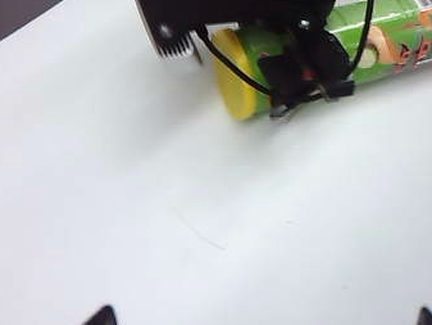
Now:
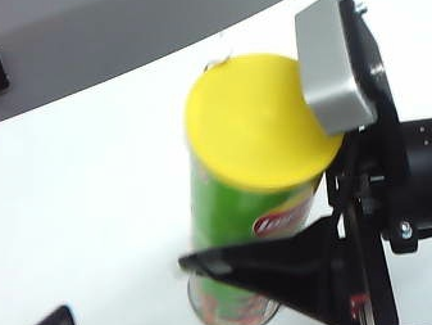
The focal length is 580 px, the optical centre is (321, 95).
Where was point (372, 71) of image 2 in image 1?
moved
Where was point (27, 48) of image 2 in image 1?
out of view
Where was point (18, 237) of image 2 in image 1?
out of view
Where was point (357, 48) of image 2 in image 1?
moved
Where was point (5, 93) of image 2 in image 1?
out of view
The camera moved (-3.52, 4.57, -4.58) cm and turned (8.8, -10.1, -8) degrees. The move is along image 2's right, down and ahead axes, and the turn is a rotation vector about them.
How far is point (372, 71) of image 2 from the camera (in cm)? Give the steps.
In image 1: it moved, so can't triangulate
Depth ≈ 22.6 cm
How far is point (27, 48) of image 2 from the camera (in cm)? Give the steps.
In image 1: out of view, so can't triangulate
Depth ≈ 85.6 cm
